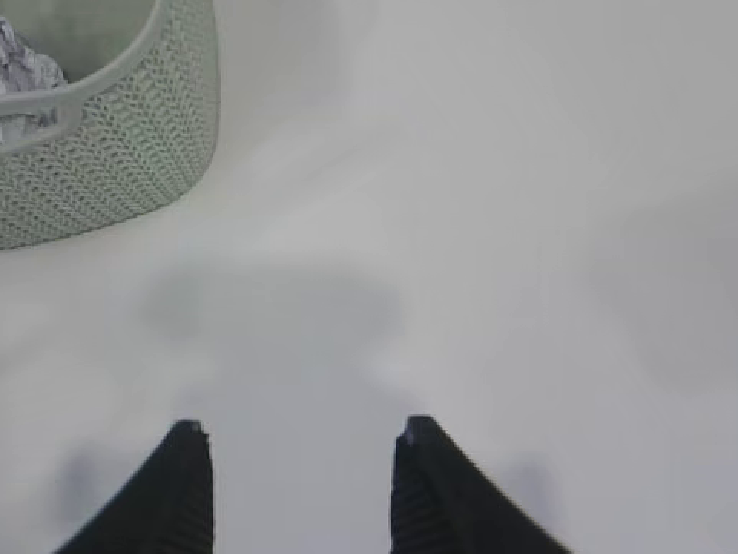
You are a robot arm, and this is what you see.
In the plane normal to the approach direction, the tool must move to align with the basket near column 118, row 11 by 3 inches to the left and 2 inches up.
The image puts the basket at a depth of 14 inches.
